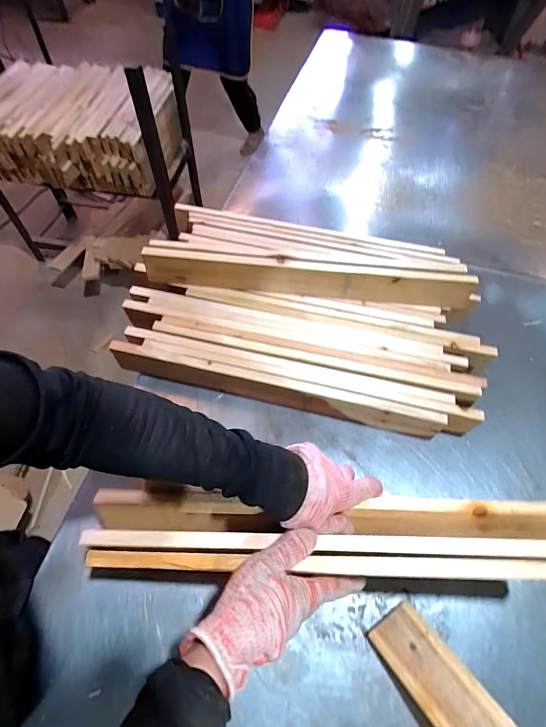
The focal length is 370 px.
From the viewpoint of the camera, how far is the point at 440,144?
1.229m

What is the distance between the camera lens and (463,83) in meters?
1.189

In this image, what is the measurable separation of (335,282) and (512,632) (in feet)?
1.624

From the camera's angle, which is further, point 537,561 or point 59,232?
point 59,232

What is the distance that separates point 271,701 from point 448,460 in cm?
35.9

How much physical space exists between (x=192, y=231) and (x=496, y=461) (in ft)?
2.040

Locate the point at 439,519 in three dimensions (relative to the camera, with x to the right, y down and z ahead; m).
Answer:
(0.172, 0.161, 0.380)

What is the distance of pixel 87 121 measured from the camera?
129.5 cm

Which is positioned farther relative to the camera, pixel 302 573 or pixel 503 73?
pixel 503 73

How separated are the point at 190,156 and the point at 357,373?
136.8cm

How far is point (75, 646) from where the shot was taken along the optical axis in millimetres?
412

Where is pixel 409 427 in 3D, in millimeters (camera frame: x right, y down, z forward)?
(194, 91, 526)

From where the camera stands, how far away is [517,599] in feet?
1.449

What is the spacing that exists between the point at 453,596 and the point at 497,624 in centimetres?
5.5

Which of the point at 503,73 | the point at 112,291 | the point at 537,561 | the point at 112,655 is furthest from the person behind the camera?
the point at 112,291

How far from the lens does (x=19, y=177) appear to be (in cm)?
128.7

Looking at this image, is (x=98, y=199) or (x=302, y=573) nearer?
(x=302, y=573)

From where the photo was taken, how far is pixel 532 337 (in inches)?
24.75

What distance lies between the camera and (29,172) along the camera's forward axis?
1.250 metres

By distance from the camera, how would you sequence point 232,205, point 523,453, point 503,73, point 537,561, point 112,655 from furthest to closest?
point 503,73, point 232,205, point 523,453, point 112,655, point 537,561

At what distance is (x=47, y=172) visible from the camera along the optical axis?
1219mm

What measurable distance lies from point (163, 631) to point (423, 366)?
0.471 meters

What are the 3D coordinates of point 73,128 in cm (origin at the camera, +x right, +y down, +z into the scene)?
(-71.9, -84.6, 132.9)
